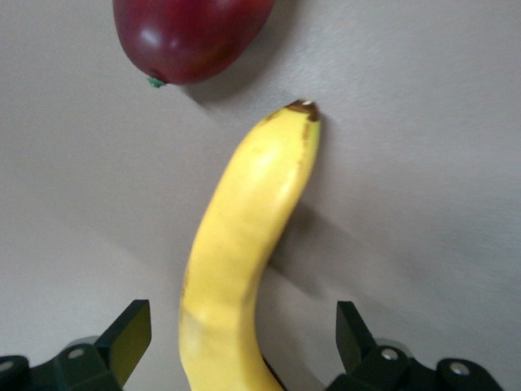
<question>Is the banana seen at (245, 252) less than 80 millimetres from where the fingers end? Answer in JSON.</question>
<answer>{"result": true}</answer>
